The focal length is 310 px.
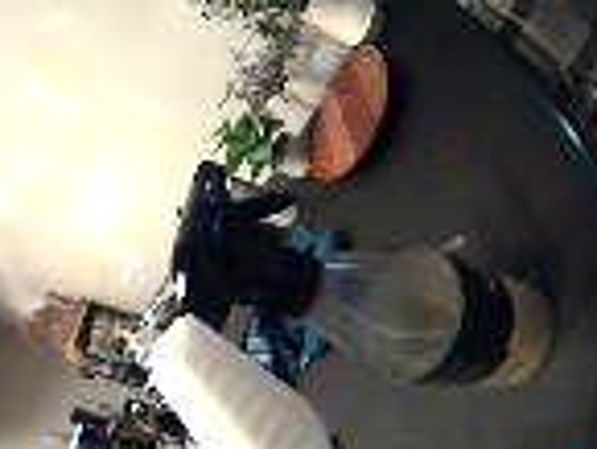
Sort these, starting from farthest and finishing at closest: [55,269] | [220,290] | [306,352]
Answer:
[55,269]
[306,352]
[220,290]

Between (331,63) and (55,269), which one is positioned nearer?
(331,63)

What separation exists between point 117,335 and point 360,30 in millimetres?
1731

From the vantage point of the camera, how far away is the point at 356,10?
53.1cm

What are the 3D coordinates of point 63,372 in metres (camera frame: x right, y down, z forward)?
(-3.222, 2.410, 3.578)

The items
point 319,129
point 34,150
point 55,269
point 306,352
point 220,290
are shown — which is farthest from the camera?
point 55,269

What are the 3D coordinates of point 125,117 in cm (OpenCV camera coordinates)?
(-53.0, -34.7, 85.8)

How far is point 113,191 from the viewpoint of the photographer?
3.704ft

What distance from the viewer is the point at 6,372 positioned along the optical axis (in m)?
3.108

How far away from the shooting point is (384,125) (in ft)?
1.756

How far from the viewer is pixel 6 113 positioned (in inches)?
29.76

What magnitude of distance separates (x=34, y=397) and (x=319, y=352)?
5133mm

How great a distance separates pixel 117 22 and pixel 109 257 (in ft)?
4.495

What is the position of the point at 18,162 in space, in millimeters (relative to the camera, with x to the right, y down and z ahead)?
(-1162, -254, 949)

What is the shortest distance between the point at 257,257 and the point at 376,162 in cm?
43.3

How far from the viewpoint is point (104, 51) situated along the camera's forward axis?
2.179ft

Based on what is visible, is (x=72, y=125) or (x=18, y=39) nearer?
(x=18, y=39)

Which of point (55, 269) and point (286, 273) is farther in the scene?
point (55, 269)

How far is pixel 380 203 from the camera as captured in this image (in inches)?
19.82

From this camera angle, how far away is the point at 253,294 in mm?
148

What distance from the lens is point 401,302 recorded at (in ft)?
0.528

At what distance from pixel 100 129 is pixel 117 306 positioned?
1.714 m

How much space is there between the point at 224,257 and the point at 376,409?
33.8 centimetres
